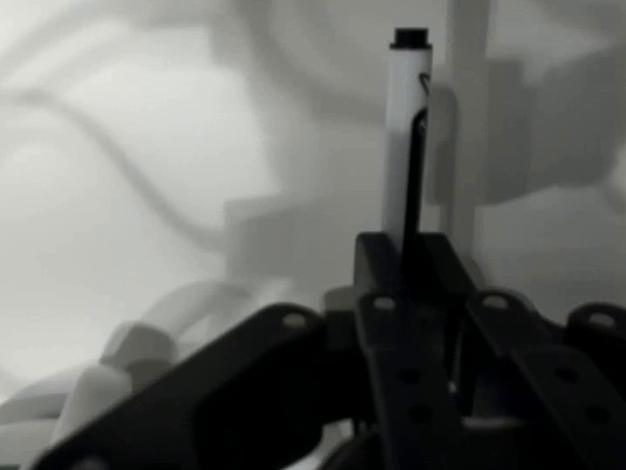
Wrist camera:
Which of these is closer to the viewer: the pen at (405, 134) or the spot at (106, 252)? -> The pen at (405, 134), I think.
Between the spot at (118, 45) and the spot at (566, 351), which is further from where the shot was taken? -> The spot at (118, 45) is farther.
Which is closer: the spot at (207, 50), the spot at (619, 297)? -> The spot at (207, 50) is in front.
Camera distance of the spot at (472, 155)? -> About 0.209 metres.
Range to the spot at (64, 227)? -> 0.215 metres from the camera.
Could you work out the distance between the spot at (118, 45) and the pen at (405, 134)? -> Best guess: 0.095 metres.
